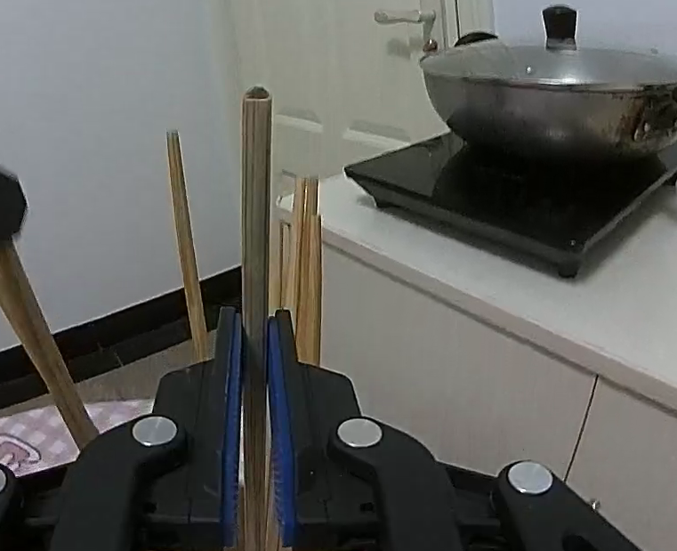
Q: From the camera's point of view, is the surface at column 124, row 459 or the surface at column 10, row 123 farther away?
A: the surface at column 10, row 123
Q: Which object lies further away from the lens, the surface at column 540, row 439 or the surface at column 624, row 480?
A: the surface at column 540, row 439
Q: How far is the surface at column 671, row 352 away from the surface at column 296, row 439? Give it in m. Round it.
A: approx. 0.33m
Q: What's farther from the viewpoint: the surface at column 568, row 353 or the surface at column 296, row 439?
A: the surface at column 568, row 353
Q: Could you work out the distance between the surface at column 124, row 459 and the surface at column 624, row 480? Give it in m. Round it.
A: approx. 0.38m
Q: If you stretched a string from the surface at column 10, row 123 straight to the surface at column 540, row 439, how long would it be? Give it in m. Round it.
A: approx. 1.44m
